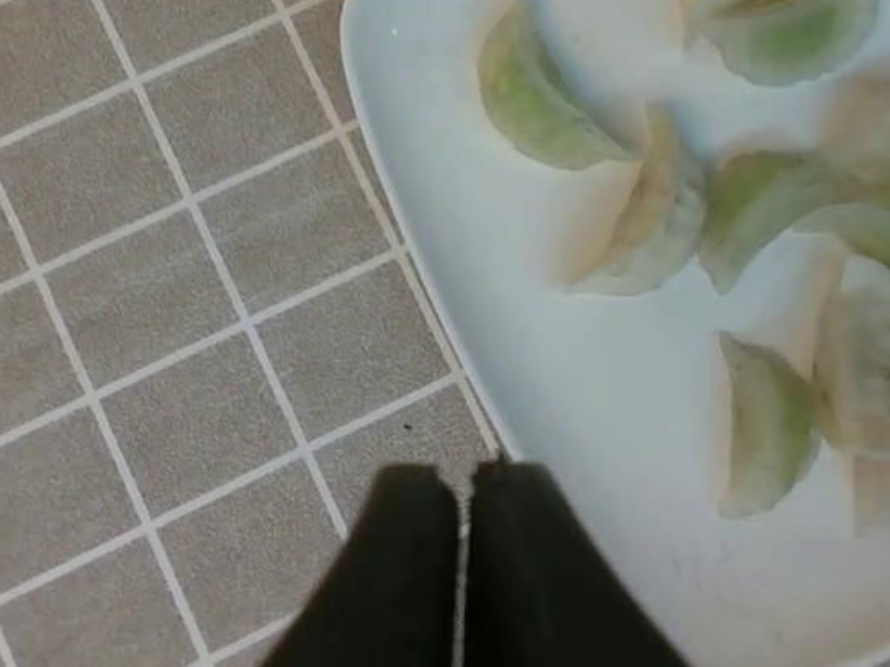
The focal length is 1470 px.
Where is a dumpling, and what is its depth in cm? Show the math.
Location: (537, 115)
Opposite edges: (489, 31), (581, 167)
Size in pixels = √((581 - 489)² + (167 - 31)²) = 164 px
Actual size ≈ 4.5 cm
Depth = focal length × actual size / size in pixels = 1470 × 4.5 / 164 = 40.3 cm
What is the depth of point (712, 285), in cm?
41.1
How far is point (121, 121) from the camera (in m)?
0.424
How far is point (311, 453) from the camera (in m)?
0.408
